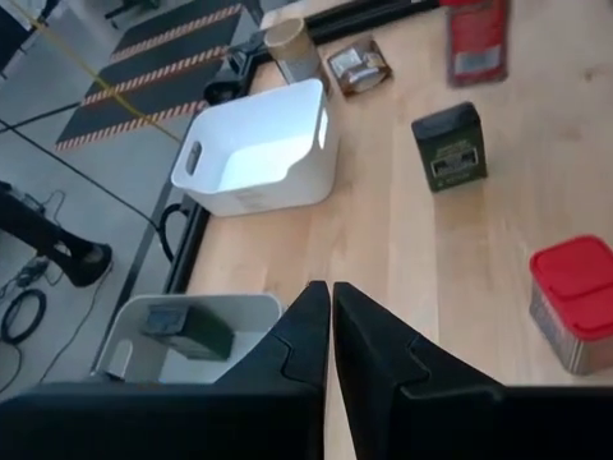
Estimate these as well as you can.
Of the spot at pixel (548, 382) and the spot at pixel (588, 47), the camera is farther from the spot at pixel (588, 47).
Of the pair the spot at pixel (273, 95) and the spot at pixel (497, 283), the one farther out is the spot at pixel (273, 95).
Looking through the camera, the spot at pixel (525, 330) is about 337 millimetres away.
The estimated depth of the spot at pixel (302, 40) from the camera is 538 millimetres.
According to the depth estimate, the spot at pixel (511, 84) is 486 millimetres from the camera.
